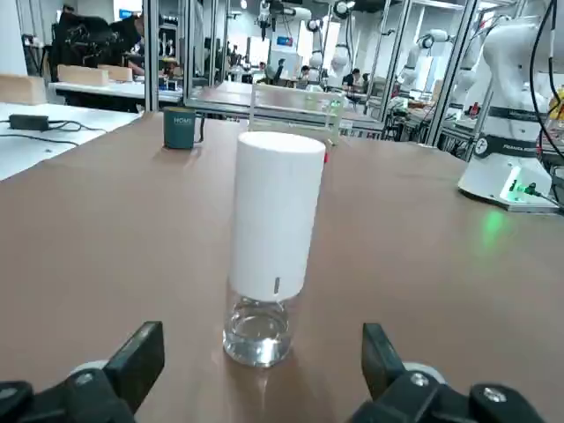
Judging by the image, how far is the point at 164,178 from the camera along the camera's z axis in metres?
0.685

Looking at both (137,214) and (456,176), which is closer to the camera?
(137,214)

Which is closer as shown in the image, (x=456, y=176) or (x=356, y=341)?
(x=356, y=341)

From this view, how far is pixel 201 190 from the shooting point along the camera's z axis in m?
0.648

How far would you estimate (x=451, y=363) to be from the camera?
1.042ft

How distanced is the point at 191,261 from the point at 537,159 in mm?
790

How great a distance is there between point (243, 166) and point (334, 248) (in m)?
0.302

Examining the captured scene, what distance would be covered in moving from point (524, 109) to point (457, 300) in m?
0.553

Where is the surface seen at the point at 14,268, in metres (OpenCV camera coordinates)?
(-0.288, 0.056, 0.363)

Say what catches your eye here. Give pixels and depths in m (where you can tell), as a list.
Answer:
- clear bottle (256, 343)
- white lid (276, 220): 0.234 m

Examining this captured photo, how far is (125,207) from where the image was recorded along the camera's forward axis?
536mm

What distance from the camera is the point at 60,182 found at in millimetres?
596

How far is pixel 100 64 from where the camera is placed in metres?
2.490

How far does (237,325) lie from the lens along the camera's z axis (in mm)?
278

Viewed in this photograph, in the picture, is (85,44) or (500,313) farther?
(85,44)

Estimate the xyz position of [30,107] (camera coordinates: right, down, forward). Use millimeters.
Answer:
(-917, -396, 1228)

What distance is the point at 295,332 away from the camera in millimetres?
331

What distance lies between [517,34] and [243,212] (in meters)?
0.770
